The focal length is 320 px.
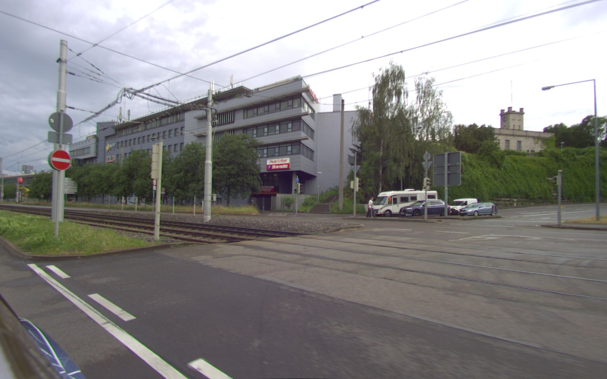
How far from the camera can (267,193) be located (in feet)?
186

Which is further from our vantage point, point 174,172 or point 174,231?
point 174,172

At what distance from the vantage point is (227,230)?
17.6 m

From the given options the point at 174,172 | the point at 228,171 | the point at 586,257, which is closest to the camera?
the point at 586,257

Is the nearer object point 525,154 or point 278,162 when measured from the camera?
point 278,162

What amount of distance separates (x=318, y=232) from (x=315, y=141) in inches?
1723

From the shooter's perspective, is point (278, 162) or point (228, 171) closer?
point (228, 171)

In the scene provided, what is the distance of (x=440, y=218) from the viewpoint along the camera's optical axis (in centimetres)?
2622

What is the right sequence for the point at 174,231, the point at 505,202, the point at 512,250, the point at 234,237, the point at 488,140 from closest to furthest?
the point at 512,250
the point at 234,237
the point at 174,231
the point at 505,202
the point at 488,140

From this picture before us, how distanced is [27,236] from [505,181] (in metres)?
58.5

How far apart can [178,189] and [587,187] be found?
7044 cm

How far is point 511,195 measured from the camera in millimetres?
49906

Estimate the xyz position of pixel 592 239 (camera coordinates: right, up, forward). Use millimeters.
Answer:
(11689, -1960, 12530)

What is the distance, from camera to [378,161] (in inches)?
1543

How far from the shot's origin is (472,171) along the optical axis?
48.2 meters

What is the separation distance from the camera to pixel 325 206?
3998 centimetres

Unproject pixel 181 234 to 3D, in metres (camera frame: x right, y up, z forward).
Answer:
(-5.42, -2.09, 14.60)

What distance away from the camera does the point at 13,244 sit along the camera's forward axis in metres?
9.02

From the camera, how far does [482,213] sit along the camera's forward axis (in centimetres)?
3215

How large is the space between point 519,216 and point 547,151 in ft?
139

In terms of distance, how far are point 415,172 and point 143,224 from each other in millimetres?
31163

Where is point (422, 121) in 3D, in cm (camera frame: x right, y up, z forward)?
(1620, 856, 4146)

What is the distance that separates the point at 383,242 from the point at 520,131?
74.5 meters
